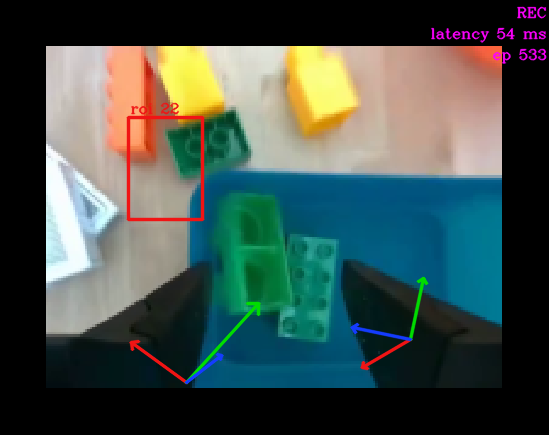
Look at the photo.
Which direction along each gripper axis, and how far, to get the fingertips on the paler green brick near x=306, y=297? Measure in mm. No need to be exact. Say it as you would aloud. right by twenty-seven millimetres, down by fifty-five millimetres, forward by sixty-four millimetres
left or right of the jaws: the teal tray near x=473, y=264 right
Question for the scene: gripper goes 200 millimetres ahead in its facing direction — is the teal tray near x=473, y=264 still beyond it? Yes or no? no
